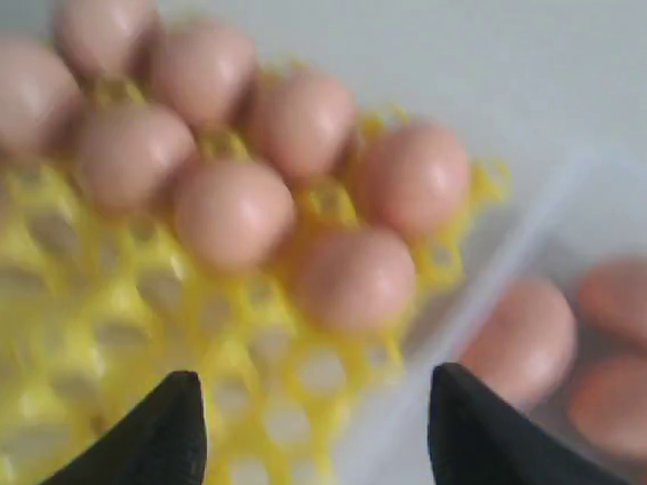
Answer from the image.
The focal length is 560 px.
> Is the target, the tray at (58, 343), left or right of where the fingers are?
Left
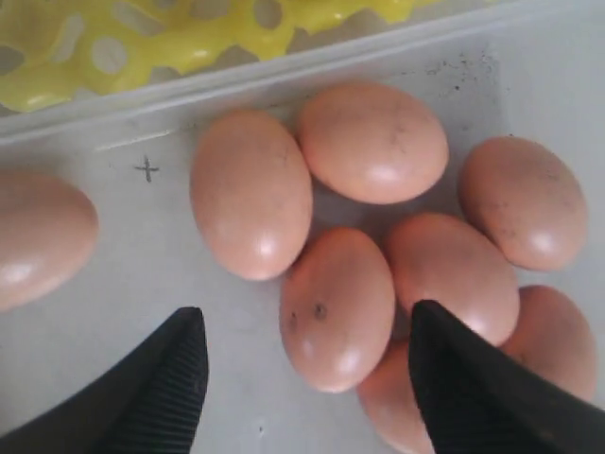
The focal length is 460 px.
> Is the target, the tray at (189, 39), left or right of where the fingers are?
Left
